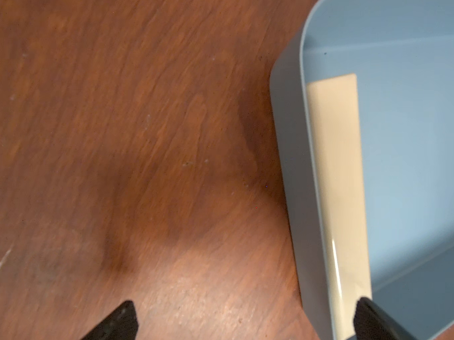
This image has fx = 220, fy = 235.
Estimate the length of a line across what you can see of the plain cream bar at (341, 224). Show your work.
Real size ≈ 13.3 cm
Opposite edges: (331, 78), (350, 336)
Size in the image = √((350 − 331)² + (336 − 78)²) = 259 px
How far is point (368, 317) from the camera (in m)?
0.08
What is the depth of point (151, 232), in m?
0.11
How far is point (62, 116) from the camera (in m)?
0.10
